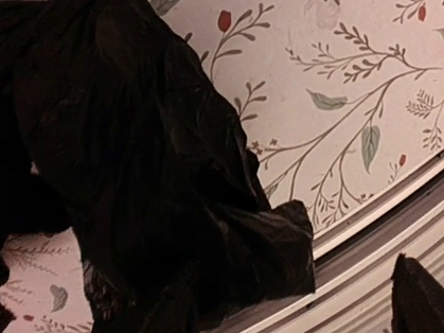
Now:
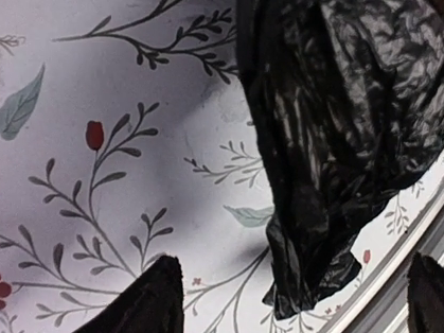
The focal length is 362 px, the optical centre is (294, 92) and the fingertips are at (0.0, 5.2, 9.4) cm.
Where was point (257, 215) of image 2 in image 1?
[328, 101]
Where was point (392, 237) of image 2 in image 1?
[426, 151]
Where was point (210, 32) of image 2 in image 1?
out of view
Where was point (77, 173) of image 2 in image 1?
[207, 45]
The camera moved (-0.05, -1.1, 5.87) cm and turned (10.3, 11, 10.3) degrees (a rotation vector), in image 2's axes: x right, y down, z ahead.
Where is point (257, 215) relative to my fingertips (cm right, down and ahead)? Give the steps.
In image 1: (328, 101)
Lens distortion: too large to triangulate
Depth ≈ 15.6 cm
Right of the camera ≈ -1.7 cm
Down from the camera ≈ 5.5 cm
Offset = (right, down, depth) − fingertips = (-1.7, 5.5, 15.6) − (0.0, 5.2, 9.4) = (-1.7, 0.3, 6.2) cm
If I closed now, would that point be between the fingertips? no
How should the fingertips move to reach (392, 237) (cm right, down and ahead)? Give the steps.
In image 1: (426, 151)
Lens distortion: too large to triangulate
Depth ≈ 20.0 cm
Right of the camera ≈ 5.9 cm
Down from the camera ≈ 8.6 cm
Offset = (right, down, depth) − fingertips = (5.9, 8.6, 20.0) − (0.0, 5.2, 9.4) = (5.9, 3.4, 10.6) cm
If I closed now, would that point be between the fingertips? no
